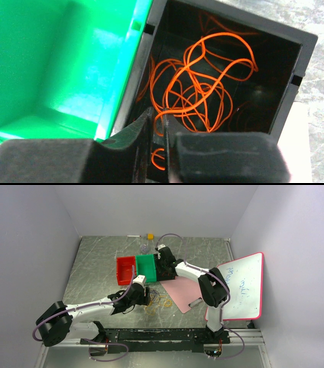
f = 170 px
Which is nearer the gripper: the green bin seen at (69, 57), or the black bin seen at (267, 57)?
The black bin
